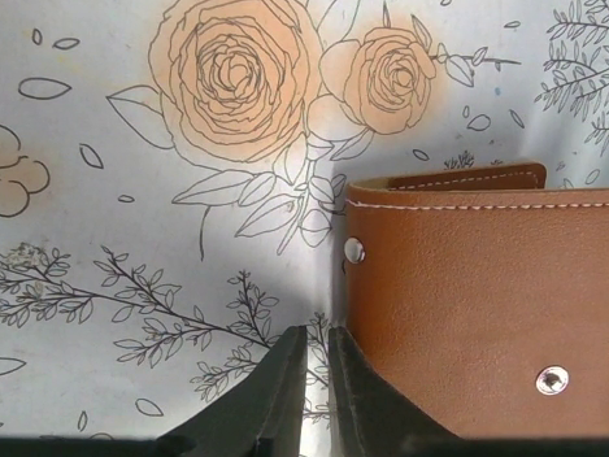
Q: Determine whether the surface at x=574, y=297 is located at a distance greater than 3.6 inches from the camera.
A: yes
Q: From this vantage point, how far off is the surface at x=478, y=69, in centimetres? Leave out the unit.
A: 15
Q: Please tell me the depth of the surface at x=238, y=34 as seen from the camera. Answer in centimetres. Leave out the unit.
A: 12
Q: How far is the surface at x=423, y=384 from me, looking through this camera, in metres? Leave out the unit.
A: 0.14
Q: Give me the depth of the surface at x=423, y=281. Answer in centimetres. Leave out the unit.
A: 13
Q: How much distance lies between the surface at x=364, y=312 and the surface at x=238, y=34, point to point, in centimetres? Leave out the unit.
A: 7
